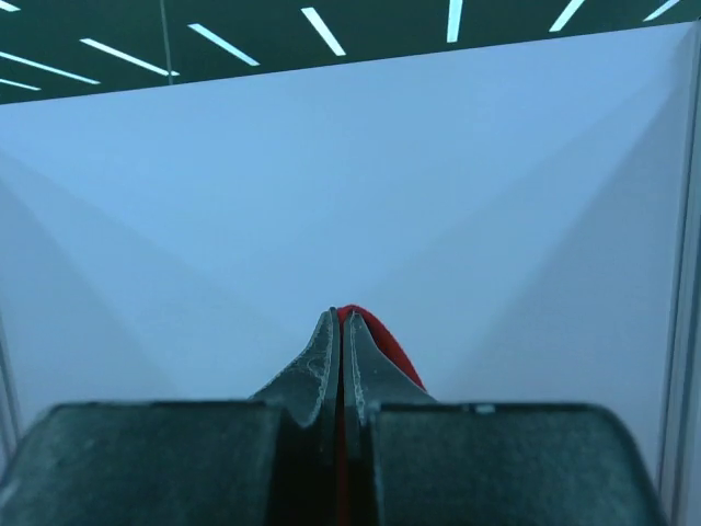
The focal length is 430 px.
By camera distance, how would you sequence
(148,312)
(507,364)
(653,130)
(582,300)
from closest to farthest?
1. (653,130)
2. (582,300)
3. (507,364)
4. (148,312)

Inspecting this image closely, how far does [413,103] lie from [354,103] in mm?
82

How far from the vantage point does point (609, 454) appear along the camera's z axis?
0.031 meters

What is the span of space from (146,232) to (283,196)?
25.4 cm

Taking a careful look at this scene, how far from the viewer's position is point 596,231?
56.4cm

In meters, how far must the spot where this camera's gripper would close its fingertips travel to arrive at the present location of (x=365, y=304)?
0.514

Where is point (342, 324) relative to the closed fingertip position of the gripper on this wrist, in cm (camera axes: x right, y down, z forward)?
(0.0, -0.2, -1.8)

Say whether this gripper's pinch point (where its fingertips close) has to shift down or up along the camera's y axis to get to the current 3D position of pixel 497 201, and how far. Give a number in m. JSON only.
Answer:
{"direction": "up", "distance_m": 0.107}

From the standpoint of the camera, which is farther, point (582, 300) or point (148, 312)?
point (148, 312)

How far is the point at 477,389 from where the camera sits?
65.2 centimetres

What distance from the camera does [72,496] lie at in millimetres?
30

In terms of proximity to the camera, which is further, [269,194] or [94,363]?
[94,363]

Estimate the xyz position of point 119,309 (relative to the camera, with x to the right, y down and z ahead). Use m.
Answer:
(-0.410, 0.082, 0.763)

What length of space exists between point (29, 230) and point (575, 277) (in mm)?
910

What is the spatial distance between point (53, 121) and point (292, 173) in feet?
1.387

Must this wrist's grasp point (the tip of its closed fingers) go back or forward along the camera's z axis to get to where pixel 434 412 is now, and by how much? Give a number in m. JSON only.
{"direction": "back", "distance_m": 0.115}

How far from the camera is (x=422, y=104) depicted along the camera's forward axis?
57.4 cm

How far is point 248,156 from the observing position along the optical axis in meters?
0.646

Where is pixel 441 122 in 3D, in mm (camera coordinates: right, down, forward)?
(126, -191, 574)

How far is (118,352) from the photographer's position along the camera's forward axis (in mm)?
784

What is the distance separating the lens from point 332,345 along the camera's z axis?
10.9 centimetres

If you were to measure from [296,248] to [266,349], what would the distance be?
0.601ft

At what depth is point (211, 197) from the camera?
67.4cm

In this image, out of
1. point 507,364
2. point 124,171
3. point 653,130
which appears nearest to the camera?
point 653,130

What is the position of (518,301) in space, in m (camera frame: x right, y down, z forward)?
(0.242, 0.054, 0.608)

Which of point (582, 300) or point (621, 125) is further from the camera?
point (582, 300)

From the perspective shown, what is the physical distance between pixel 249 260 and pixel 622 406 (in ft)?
1.957
